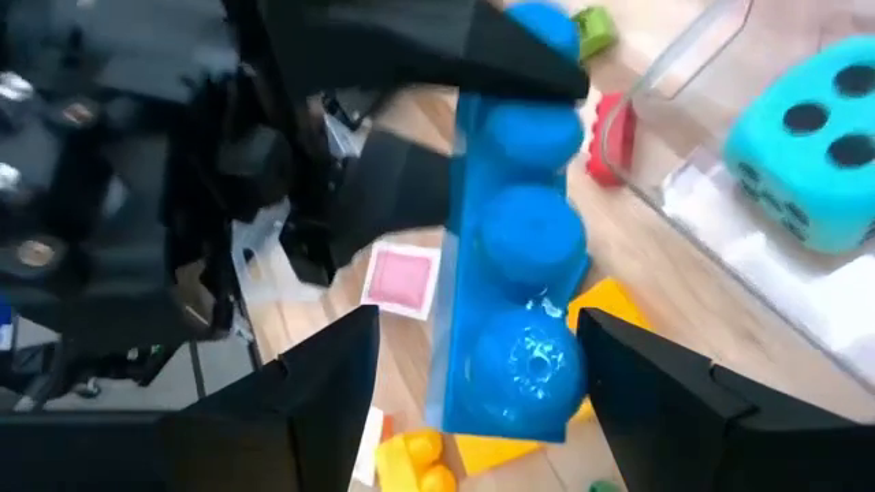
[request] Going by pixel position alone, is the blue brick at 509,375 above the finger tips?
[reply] No.
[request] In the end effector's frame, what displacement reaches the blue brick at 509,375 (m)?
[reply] 0.004 metres right, then 0.002 metres down, then 0.018 metres back.
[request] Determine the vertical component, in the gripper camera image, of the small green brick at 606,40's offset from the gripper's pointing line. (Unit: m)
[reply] 0.089 metres up.
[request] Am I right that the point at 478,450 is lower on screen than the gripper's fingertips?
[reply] Yes.
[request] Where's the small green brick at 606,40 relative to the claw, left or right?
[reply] Right.
